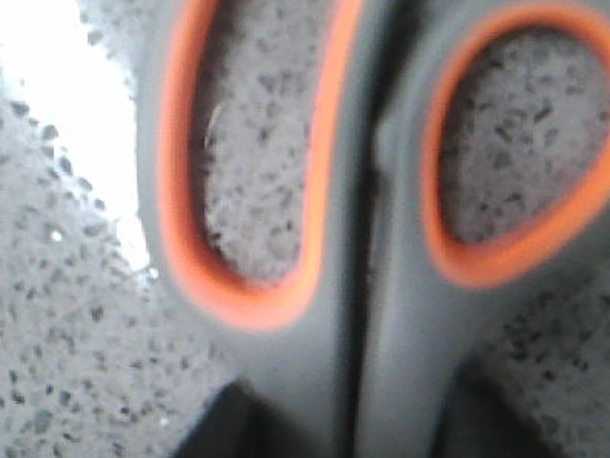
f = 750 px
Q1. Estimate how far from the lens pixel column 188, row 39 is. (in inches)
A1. 4.4 inches

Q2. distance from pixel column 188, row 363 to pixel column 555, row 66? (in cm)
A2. 7.5 centimeters

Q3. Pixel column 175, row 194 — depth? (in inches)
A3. 4.5 inches

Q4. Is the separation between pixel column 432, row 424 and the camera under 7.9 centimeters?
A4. nope

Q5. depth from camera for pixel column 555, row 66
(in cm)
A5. 11.6 centimeters

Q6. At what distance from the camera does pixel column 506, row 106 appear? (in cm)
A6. 11.6 centimeters

